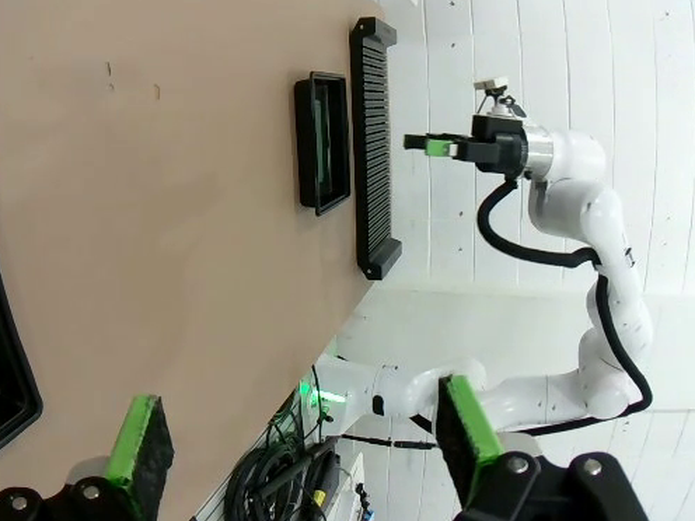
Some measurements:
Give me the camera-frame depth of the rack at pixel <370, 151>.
around 90.2 cm
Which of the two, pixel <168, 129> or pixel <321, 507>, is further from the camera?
pixel <321, 507>
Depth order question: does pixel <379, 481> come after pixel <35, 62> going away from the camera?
yes
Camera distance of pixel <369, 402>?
around 110.7 cm
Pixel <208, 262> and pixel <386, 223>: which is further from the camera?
pixel <386, 223>
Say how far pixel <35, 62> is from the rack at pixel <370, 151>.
around 69.4 cm
